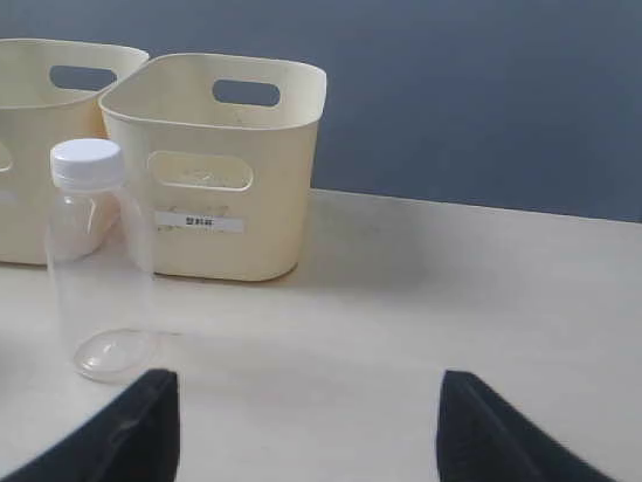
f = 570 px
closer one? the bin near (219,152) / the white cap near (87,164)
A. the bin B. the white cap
B. the white cap
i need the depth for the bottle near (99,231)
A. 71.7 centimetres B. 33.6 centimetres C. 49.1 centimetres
B. 33.6 centimetres
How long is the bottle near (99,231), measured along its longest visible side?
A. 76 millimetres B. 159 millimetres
B. 159 millimetres
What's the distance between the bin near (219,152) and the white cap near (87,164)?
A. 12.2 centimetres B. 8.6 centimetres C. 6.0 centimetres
A. 12.2 centimetres
